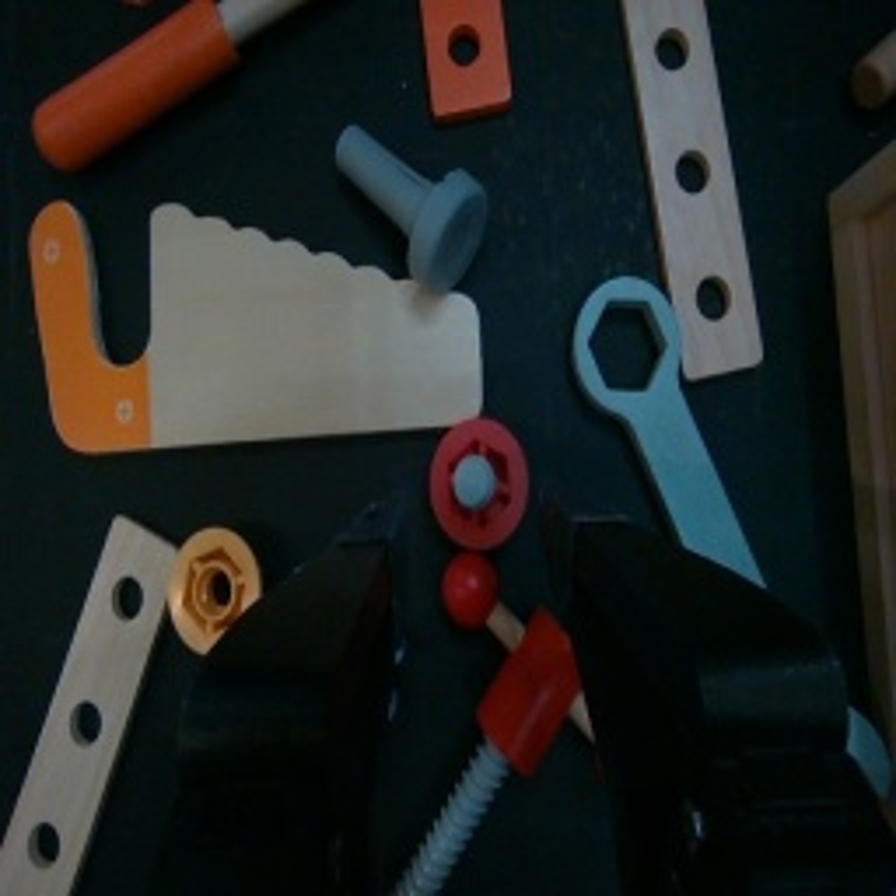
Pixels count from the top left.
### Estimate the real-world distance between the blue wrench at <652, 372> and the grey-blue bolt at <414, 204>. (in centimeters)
approximately 9.3cm

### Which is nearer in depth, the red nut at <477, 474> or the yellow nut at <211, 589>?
the red nut

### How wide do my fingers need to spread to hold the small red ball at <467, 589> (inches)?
approximately 0.7in

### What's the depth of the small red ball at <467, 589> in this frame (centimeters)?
approximately 18.0cm

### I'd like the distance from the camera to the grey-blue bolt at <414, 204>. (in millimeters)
approximately 180mm

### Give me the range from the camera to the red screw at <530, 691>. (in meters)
approximately 0.175m

